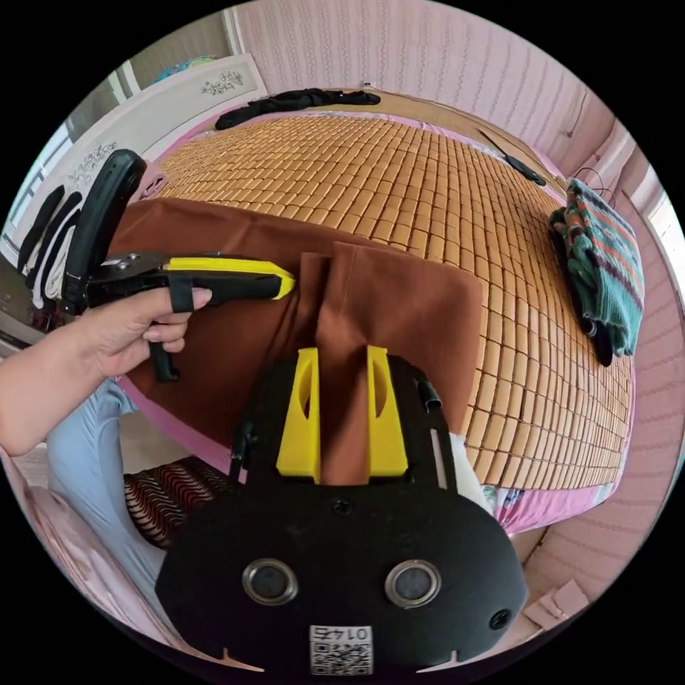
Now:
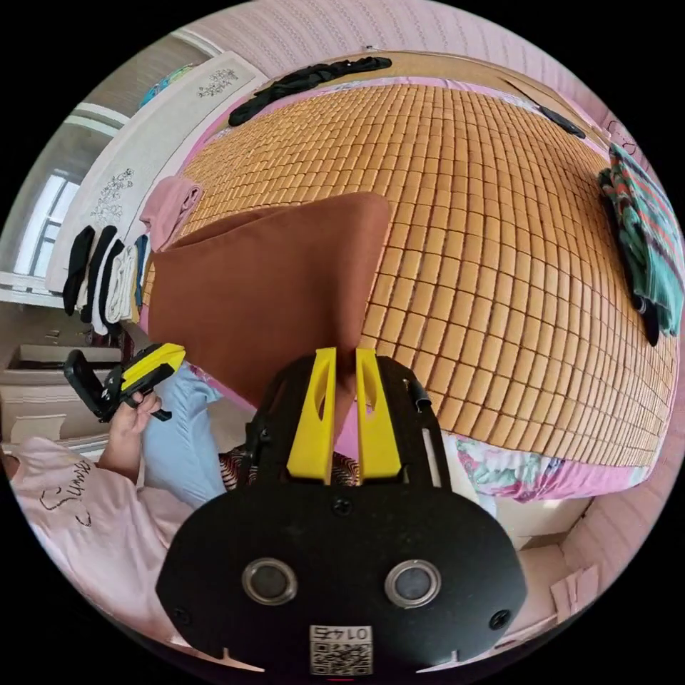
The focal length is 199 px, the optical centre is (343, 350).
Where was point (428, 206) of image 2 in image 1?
[374, 220]
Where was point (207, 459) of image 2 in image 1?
[112, 476]
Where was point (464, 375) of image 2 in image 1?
hidden
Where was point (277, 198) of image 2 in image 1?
[230, 197]
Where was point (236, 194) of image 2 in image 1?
[195, 188]
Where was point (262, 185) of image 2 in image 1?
[221, 183]
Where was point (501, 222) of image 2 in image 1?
[447, 241]
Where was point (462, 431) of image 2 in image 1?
hidden
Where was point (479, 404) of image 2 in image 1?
hidden
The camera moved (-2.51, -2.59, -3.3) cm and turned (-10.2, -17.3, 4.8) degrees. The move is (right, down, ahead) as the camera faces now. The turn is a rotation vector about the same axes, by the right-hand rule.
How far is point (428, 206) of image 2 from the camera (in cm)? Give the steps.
In image 1: (374, 220)
Lens distortion: too large to triangulate
Depth ≈ 21.1 cm
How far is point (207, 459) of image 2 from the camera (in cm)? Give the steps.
In image 1: (112, 476)
Lens distortion: too large to triangulate
Depth ≈ 32.2 cm
